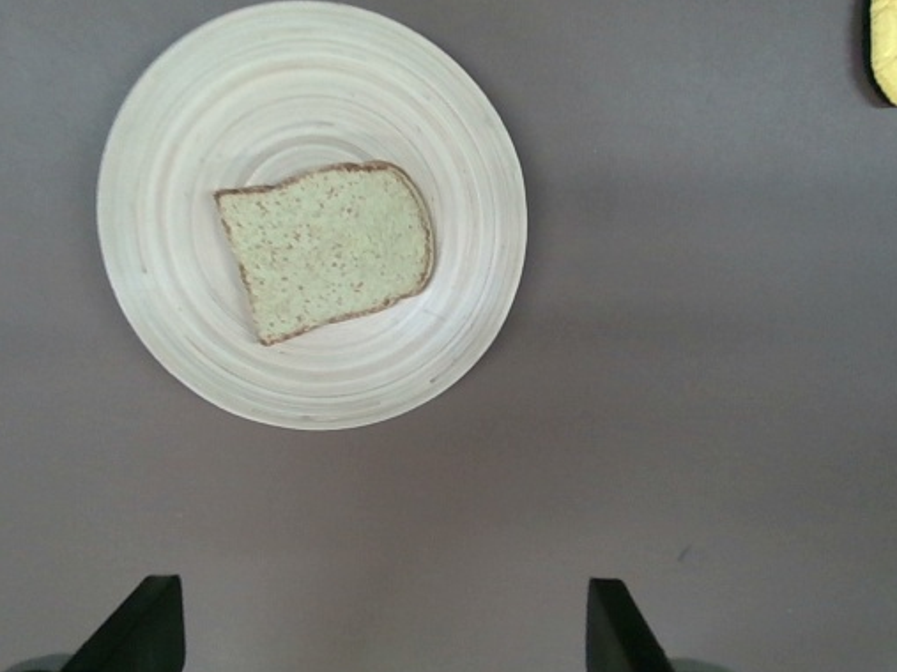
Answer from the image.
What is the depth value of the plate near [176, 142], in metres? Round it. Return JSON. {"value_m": 0.48}
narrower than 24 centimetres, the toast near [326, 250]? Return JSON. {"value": true}
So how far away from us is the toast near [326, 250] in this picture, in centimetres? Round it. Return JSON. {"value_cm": 51}
